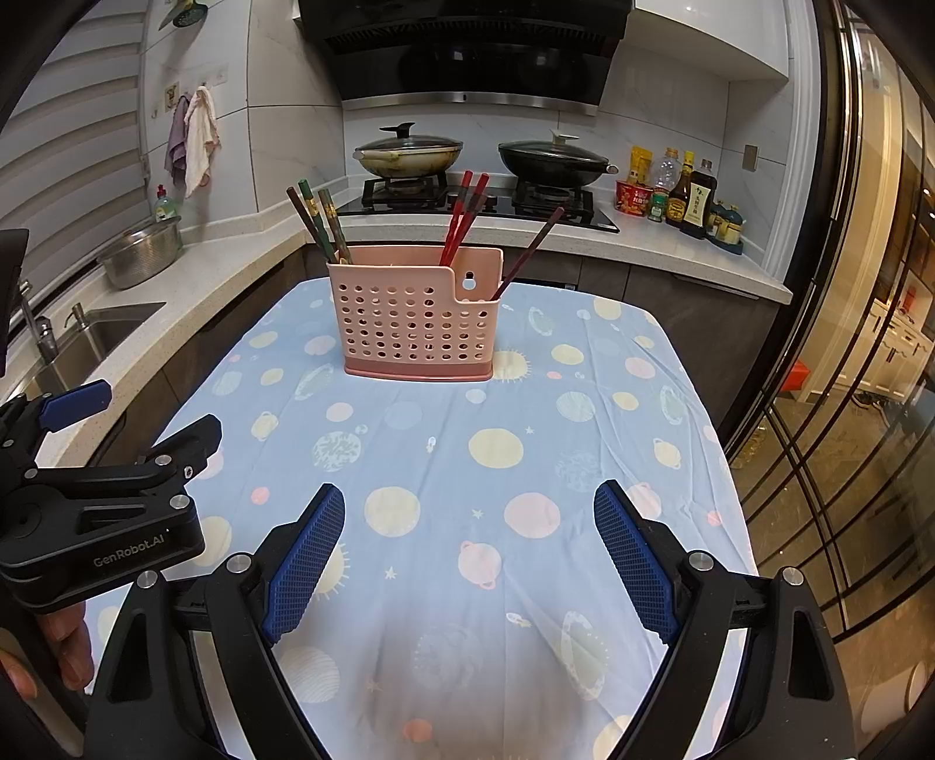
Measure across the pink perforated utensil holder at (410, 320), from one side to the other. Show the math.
Physical size ≈ 16.0 cm
Opposite edges: (413, 380), (415, 245)
Size in the image = √((415 - 413)² + (380 - 245)²) = 135 px
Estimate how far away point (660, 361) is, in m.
0.49
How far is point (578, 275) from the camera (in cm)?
79.6
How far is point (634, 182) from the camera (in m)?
1.04
